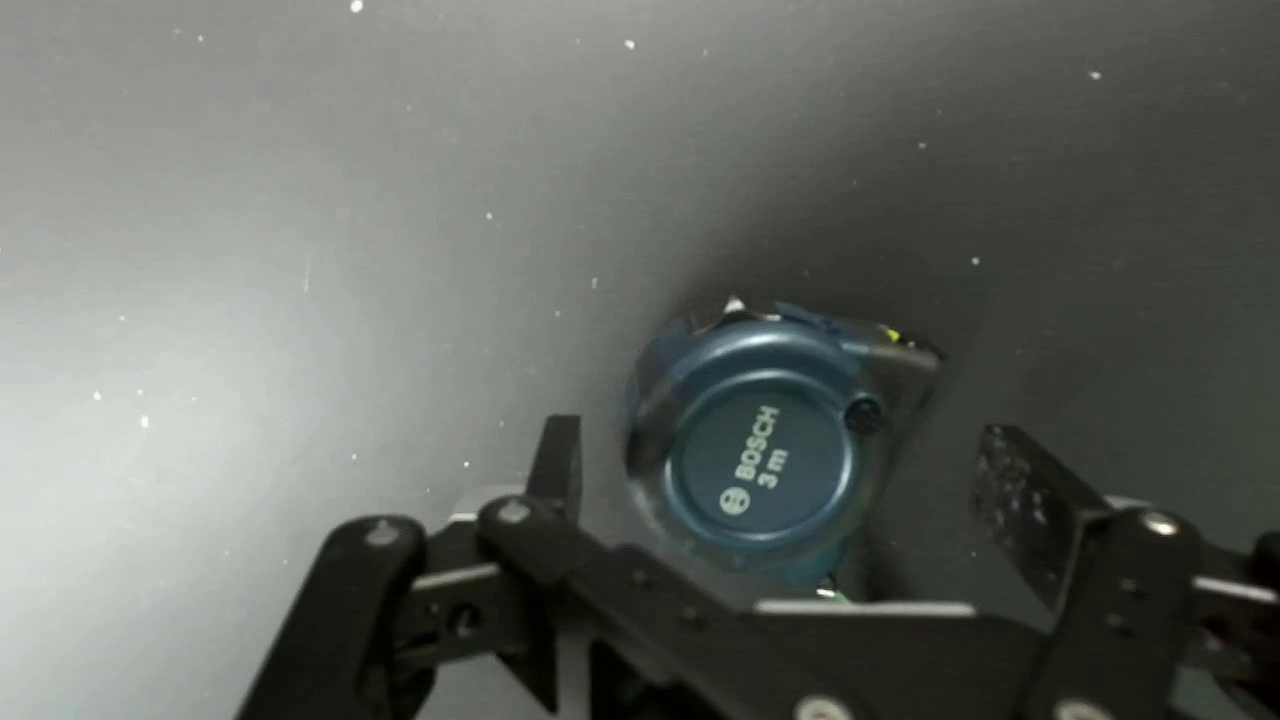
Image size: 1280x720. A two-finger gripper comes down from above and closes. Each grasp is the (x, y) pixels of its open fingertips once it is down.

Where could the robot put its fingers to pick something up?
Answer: [[601, 451], [961, 344]]

